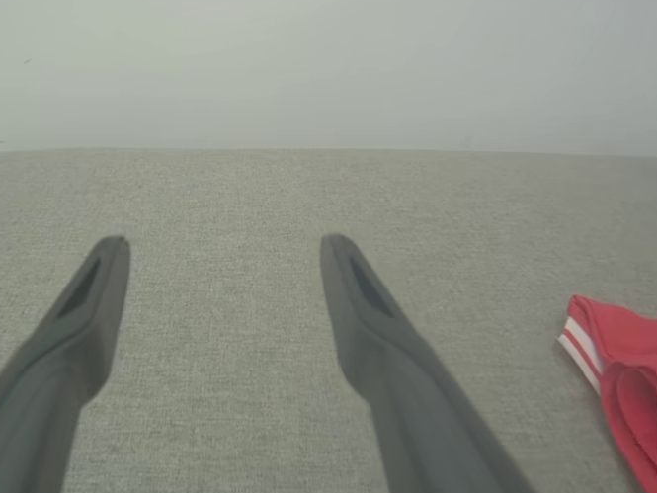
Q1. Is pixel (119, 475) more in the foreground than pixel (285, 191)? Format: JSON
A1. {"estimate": true}

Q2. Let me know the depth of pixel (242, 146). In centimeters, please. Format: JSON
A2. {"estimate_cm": 63.7}

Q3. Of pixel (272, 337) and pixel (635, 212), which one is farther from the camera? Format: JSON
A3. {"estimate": "pixel (635, 212)"}

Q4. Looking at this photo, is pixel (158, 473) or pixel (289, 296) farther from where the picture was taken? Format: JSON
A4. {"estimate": "pixel (289, 296)"}

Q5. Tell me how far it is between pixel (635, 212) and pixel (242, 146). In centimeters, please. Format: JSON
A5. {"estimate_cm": 42.9}

